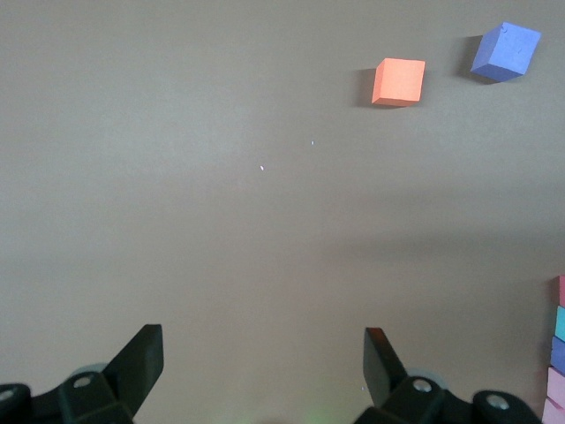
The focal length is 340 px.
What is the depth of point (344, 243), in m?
0.63
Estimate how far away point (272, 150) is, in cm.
61.0
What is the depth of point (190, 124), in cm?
60.6
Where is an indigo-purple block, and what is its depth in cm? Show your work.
Location: (507, 48)
Endpoints: (480, 42), (530, 61)
Apparent span = √((530 - 480)² + (61 - 42)²) = 53 px
Real span ≈ 8.0 cm
Distance from the camera = focal length × real span / apparent span = 340 × 8.0 / 53 = 51.3 cm
